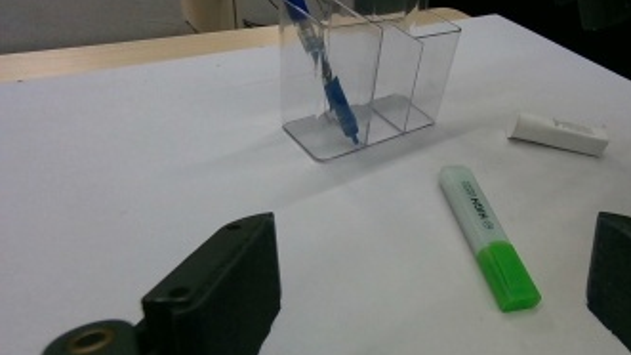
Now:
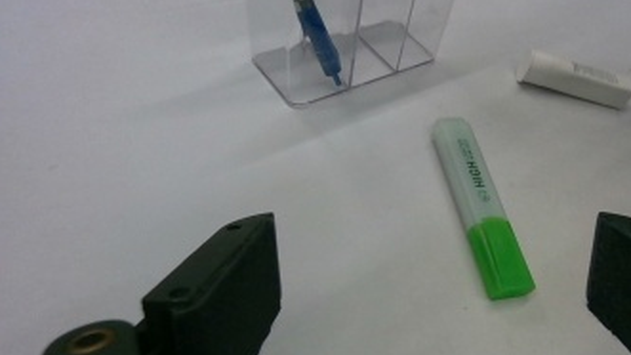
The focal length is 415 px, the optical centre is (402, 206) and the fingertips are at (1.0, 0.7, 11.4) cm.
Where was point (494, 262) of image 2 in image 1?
[503, 279]
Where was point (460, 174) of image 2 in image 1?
[466, 209]
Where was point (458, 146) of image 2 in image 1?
[462, 186]
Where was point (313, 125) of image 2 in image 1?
[336, 175]
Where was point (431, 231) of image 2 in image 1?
[444, 257]
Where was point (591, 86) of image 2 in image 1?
[571, 138]
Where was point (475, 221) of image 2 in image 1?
[483, 245]
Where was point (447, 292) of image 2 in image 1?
[462, 306]
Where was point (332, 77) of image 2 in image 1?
[351, 137]
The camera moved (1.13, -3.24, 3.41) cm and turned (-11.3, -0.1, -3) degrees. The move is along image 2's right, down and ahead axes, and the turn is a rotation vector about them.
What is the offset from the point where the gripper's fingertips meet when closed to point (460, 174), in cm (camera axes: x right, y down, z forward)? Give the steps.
Same point in image 1: (466, 209)
Lens distortion: small
Corrected for the turn = (466, 209) rotated by (11.3, 0.1, 3) degrees = (470, 130)
Disparity in y = 130 - 174 = -44 px
Pixels from centre = 130 - 206 = -76 px
Depth = (focal length × move down - pixels from centre × move ahead) / disparity = (415 × (-3.24) - (-76) × 3.41) / (-44) = (-1344.6 - (-259.16)) / (-44) = -1085.44 / (-44) = 24.7 cm
Right of the camera = (x - centre x) × depth / focal length = (460 - 402) × 24.7 / 415 = 3.5 cm
Down from the camera = (y - centre y) × depth / focal length = (174 - 206) × 24.7 / 415 = -1.9 cm
Offset = (right, down, depth) - fingertips = (3.5, -1.9, 24.7) - (1.0, 0.7, 11.4) = (2.5, -2.6, 13.3) cm
Between the fingers? no
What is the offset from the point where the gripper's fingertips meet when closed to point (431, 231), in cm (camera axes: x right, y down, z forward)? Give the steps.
Same point in image 1: (444, 257)
Lens distortion: small
Corrected for the turn = (444, 257) rotated by (11.3, 0.1, 3) degrees = (444, 177)
Disparity in y = 177 - 231 = -54 px
Pixels from centre = 177 - 206 = -29 px
Depth = (focal length × move down - pixels from centre × move ahead) / disparity = (415 × (-3.24) - (-29) × 3.41) / (-54) = (-1344.6 - (-98.89)) / (-54) = -1245.71 / (-54) = 23.1 cm
Right of the camera = (x - centre x) × depth / focal length = (431 - 402) × 23.1 / 415 = 1.6 cm
Down from the camera = (y - centre y) × depth / focal length = (231 - 206) × 23.1 / 415 = 1.4 cm
Offset = (right, down, depth) - fingertips = (1.6, 1.4, 23.1) - (1.0, 0.7, 11.4) = (0.6, 0.7, 11.7) cm
Between the fingers? no
